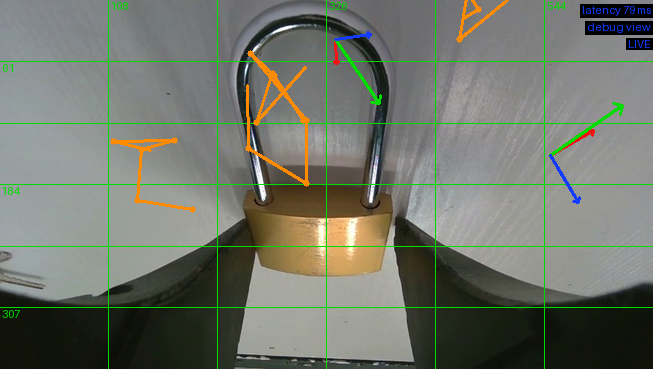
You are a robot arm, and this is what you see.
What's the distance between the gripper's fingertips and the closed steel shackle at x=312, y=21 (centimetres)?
About 9.0 centimetres
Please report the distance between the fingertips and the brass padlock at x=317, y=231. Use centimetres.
About 2.5 centimetres
